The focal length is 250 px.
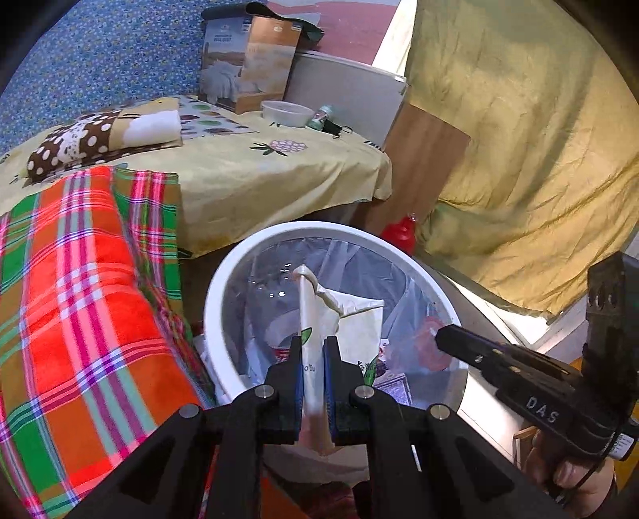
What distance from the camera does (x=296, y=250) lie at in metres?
0.272

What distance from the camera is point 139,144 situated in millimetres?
423

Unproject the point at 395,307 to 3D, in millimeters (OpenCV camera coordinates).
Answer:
(98, 33, 298)

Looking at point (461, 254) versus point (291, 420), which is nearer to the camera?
point (291, 420)

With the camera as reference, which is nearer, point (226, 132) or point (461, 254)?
point (226, 132)

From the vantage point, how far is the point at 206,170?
1.458 ft

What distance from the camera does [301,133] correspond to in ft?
2.598

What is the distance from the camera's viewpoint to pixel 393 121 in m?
0.787

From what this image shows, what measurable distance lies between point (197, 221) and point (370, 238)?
0.365m

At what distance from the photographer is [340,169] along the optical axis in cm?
69.7

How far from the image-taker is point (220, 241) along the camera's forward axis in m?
0.543

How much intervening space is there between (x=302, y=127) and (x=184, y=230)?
73.5cm

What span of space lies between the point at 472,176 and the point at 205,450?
1038 mm

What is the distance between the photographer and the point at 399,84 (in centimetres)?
68.5

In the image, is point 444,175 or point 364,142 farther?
point 364,142

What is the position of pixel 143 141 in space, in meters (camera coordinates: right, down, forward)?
(-0.429, -0.346, 0.423)

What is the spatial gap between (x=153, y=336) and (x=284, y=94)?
134.4cm

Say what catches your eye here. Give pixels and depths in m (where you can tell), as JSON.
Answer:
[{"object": "crumpled cream paper bag", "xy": [355, 323], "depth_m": 0.136}, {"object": "box", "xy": [247, 60]}, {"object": "plastic bowl", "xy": [285, 111]}, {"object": "white round trash bin", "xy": [223, 287], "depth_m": 0.178}, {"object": "yellow sheet", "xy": [259, 176], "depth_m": 0.519}]
